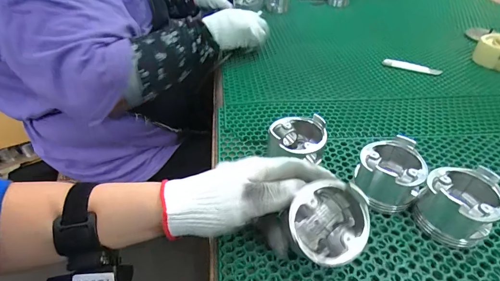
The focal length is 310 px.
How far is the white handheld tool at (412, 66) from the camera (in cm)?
62.4
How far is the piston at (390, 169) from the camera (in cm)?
35.1
